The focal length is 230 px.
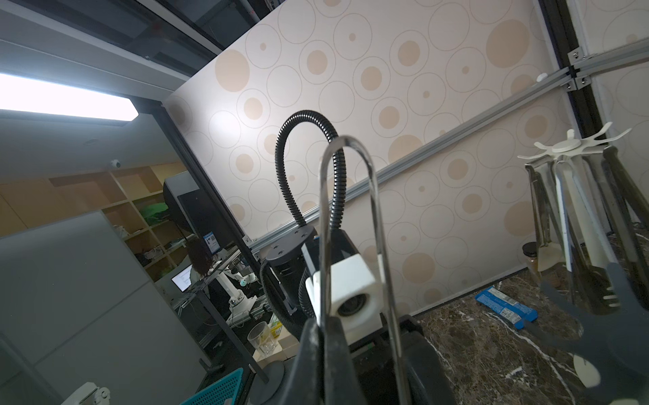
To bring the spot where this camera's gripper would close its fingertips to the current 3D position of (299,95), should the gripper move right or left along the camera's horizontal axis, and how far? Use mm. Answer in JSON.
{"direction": "left", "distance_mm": 68}

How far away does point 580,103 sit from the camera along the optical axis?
584 millimetres

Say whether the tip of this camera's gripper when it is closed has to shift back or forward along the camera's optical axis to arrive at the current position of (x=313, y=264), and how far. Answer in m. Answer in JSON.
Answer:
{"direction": "forward", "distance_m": 0.036}

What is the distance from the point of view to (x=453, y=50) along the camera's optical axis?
0.602 metres

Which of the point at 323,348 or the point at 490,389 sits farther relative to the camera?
the point at 490,389

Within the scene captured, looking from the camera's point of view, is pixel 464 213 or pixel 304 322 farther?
pixel 464 213

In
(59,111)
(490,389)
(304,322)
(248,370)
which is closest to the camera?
(304,322)

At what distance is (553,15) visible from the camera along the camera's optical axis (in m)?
0.547

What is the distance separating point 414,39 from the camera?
60.4 centimetres

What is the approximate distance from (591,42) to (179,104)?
3.532 feet

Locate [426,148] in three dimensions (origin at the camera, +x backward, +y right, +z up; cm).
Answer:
(-63.8, 29.0, 13.7)

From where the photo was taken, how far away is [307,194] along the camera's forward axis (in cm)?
71.8

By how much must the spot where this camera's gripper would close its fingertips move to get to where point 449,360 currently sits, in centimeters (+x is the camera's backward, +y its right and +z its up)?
(-45.4, 30.5, -31.2)

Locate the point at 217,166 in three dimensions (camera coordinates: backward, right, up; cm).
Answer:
(-72.6, -33.8, 10.3)

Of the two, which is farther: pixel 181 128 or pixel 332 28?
pixel 181 128

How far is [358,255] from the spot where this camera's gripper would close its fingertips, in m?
0.047

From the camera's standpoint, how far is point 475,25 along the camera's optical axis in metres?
0.586

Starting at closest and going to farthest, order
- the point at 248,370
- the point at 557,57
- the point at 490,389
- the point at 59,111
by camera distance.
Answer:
the point at 59,111, the point at 490,389, the point at 557,57, the point at 248,370

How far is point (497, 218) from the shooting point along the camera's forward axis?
69.2 cm

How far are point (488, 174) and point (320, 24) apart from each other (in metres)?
0.621

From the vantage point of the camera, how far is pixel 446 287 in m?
0.757

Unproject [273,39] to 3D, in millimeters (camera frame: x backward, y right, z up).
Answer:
(-633, -138, 420)

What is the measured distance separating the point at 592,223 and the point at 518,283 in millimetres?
443

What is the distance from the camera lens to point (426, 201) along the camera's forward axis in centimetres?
69.7

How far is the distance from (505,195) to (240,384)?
1.105m

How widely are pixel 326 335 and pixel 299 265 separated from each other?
0.136 metres

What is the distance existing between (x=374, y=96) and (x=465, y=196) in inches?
15.36
